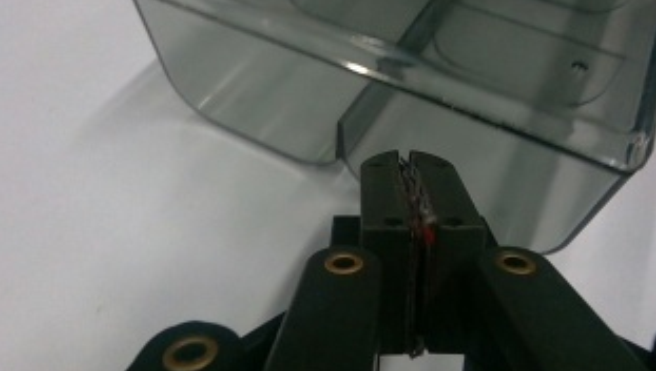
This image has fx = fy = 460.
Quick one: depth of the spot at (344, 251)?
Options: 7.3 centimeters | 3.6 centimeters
7.3 centimeters
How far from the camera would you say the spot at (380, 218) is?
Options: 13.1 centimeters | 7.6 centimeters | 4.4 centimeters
7.6 centimeters
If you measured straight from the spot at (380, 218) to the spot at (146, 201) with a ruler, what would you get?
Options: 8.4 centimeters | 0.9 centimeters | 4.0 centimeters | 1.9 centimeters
8.4 centimeters
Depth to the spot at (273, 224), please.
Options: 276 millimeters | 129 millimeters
129 millimeters
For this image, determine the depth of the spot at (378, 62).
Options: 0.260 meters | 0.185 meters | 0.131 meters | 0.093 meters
0.093 meters
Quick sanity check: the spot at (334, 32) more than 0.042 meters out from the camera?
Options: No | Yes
Yes
